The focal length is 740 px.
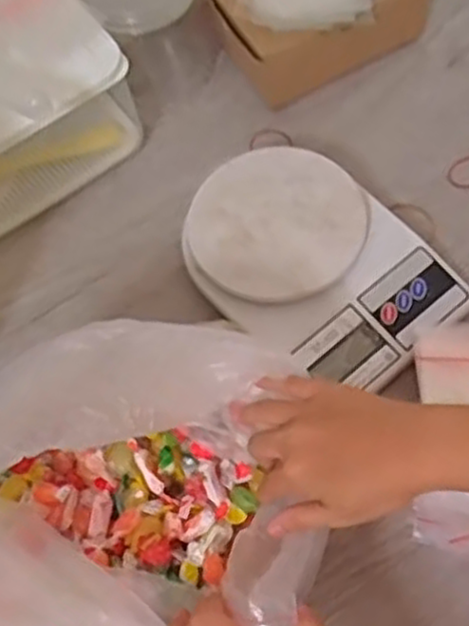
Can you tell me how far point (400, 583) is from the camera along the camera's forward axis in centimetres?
46.0

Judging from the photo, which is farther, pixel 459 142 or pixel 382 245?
pixel 459 142

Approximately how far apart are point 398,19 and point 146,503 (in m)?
0.44

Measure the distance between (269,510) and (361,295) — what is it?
184mm

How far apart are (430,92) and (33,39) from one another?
1.056 ft

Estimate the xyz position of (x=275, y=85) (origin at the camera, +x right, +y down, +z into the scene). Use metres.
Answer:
(0.037, -0.187, 0.652)

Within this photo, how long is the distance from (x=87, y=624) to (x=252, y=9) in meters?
0.49

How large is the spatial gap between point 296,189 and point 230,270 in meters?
0.09

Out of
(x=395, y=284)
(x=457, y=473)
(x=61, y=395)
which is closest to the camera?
(x=457, y=473)

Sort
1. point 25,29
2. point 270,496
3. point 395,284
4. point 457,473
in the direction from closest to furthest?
point 457,473 < point 270,496 < point 395,284 < point 25,29

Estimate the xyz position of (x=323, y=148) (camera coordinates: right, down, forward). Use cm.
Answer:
(7.5, -13.4, 63.4)

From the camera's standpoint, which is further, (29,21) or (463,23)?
(463,23)

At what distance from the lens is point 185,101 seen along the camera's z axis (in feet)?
2.29

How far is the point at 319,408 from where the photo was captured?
1.329ft

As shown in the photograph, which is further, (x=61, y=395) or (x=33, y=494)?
(x=33, y=494)

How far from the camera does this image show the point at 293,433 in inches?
16.09

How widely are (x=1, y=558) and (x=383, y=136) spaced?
438 millimetres

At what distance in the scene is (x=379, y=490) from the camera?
37.9 cm

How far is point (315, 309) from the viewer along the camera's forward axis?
0.55 metres

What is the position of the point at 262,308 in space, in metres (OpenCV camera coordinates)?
(0.022, -0.002, 0.553)

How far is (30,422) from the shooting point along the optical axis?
15.97 inches

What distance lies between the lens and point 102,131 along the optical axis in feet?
2.23

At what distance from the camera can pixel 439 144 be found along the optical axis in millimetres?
629
